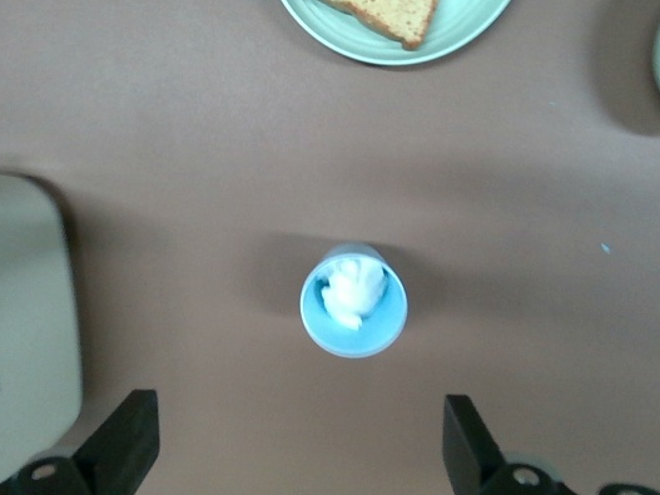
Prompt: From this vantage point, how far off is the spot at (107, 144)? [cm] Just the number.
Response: 41.1

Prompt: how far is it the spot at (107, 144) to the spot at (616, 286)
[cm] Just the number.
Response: 45.8

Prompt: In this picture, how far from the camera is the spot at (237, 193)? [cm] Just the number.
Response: 41.7

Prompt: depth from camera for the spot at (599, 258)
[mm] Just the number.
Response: 417

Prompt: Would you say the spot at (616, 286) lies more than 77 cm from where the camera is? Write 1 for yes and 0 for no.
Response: 0

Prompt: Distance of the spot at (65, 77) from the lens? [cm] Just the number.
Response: 39.8

